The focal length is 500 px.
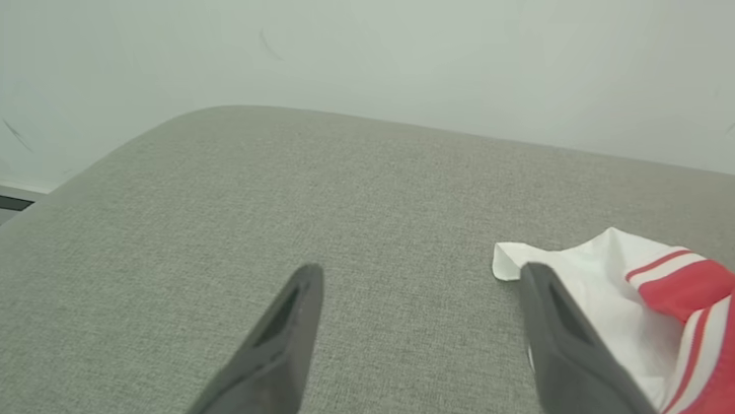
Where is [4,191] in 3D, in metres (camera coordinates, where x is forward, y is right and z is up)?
(0.918, -0.635, 0.025)

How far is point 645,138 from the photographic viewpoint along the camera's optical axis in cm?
59.4

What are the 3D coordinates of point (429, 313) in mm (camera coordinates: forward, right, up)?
(260, 34, -57)

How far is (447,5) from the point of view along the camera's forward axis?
1.936ft

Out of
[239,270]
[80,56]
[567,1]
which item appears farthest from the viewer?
[80,56]

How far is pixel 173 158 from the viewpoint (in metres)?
0.43

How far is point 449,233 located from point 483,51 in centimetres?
36.0

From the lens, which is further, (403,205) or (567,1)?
(567,1)

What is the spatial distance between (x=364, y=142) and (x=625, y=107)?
1.138ft

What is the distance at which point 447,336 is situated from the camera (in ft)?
0.81

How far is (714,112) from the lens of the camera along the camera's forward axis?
1.828 feet

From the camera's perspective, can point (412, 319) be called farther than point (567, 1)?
No

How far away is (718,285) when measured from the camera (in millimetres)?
215

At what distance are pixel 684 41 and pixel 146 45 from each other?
0.68 metres

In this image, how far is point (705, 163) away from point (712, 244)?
347mm

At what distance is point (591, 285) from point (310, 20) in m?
0.51

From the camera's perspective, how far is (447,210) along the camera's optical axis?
343mm

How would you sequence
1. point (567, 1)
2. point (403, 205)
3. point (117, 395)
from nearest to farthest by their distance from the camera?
point (117, 395) < point (403, 205) < point (567, 1)

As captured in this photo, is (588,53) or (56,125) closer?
(588,53)

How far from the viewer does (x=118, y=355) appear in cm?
24.4

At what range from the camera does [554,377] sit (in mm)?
81

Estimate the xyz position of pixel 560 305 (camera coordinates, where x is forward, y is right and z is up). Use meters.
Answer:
(0.090, 0.037, -0.019)

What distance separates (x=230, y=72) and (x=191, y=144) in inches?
11.03
